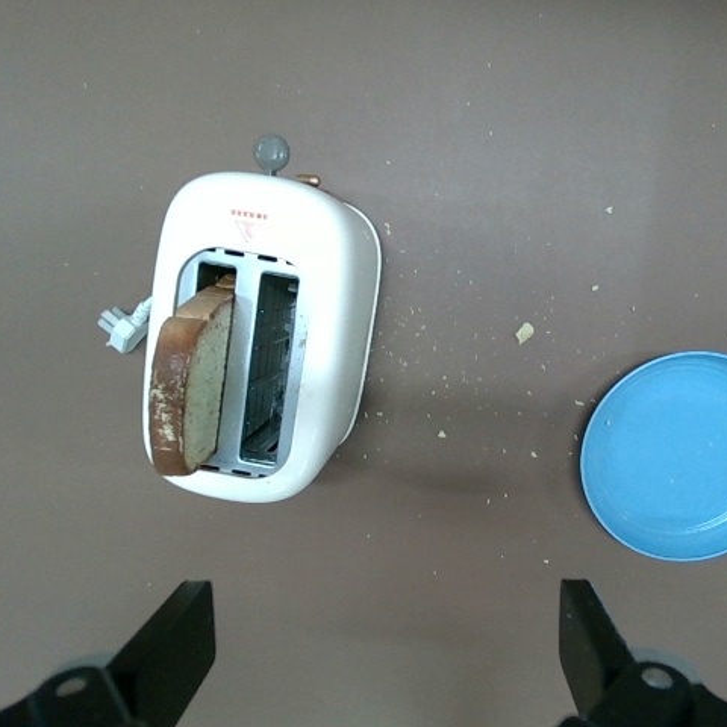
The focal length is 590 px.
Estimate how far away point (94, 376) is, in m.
0.55
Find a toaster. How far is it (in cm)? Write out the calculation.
Pixel: (294, 253)
Opposite edges: (235, 500), (286, 143)
Apparent span = sqrt((286 - 235)^2 + (500 - 143)^2) = 361 px
Physical span ≈ 23.9 cm
Distance from the camera = focal length * physical span / apparent span = 590 * 23.9 / 361 = 39.1 cm
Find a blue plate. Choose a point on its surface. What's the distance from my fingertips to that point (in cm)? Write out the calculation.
Where the fingertips would meet: at (389, 592), depth ≈ 16.4 cm
Blue plate: at (691, 450), depth ≈ 54.6 cm
Ahead = object depth - fingertip depth = 54.6 - 16.4 = 38.2 cm
Right of the fingertips ≈ 25.8 cm
Down from the fingertips ≈ 1.3 cm
Distance = sqrt(ahead^2 + right^2 + down^2) = sqrt(38.2^2 + 25.8^2 + 1.3^2) = 46.1 cm
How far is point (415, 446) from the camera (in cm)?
55.7
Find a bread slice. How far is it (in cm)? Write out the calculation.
Pixel: (194, 336)
Opposite edges: (175, 474), (198, 293)
Apparent span = sqrt((198 - 175)^2 + (474 - 293)^2) = 182 px
Physical span ≈ 10.9 cm
Distance from the camera = focal length * physical span / apparent span = 590 * 10.9 / 182 = 35.3 cm
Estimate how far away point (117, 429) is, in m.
0.56
